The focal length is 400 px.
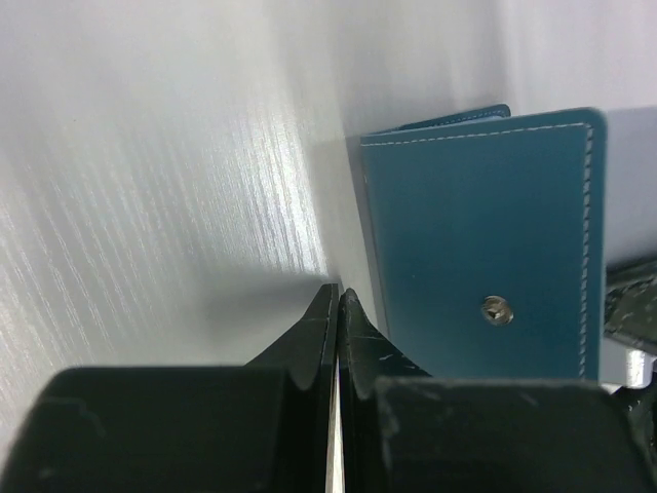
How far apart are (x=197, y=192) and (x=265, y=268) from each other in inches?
1.32

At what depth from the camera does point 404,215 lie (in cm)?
13.4

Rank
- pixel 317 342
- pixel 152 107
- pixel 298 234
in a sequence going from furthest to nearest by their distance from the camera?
1. pixel 298 234
2. pixel 152 107
3. pixel 317 342

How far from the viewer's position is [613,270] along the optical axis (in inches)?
4.49

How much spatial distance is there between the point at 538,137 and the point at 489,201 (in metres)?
0.021

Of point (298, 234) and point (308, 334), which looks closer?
point (308, 334)

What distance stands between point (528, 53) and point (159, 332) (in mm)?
189

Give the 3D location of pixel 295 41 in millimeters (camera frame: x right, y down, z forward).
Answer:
(-13, -67, 129)

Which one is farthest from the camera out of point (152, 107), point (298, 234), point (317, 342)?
point (298, 234)

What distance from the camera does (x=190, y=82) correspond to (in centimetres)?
11.7

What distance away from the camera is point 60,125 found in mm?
104

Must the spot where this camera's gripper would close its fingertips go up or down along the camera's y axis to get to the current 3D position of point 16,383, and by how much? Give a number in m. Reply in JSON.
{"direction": "down", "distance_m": 0.018}

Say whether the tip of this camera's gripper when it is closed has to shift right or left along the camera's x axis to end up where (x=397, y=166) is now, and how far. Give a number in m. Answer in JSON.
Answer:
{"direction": "right", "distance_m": 0.020}

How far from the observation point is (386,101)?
0.148 metres

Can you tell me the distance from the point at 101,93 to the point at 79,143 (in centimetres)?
1.5

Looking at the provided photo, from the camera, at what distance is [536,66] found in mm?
182

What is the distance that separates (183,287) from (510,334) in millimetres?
101

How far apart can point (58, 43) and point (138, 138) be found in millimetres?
28

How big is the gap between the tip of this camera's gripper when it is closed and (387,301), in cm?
2.1

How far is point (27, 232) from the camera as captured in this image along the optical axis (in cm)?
10.5

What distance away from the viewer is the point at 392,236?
14.2 cm

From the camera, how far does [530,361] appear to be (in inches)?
4.55

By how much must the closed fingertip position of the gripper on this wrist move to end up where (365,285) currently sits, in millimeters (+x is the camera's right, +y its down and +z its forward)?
(12, -4, 8)

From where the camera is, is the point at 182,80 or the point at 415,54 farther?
the point at 415,54

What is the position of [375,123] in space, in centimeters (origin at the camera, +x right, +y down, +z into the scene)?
(1.5, -4.5, 14.8)

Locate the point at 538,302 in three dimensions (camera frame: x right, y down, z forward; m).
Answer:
(0.056, 0.015, 0.109)

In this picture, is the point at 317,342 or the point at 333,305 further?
the point at 333,305
